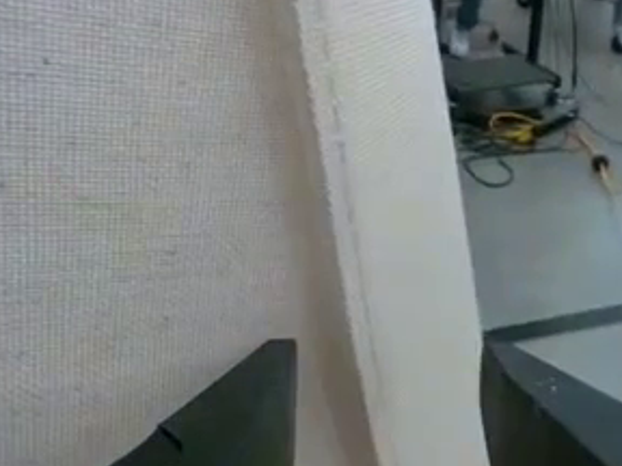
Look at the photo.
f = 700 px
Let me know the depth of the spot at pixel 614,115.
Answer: 3.15 m or so.
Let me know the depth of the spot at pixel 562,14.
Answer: 3.86 m or so.
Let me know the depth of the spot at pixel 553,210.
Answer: 2.50 m or so.
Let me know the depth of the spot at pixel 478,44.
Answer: 3.61 m or so.
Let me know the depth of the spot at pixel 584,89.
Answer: 3.44 m or so.
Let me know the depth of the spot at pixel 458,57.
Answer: 3.50 m or so.
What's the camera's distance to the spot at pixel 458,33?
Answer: Maybe 3.47 m.
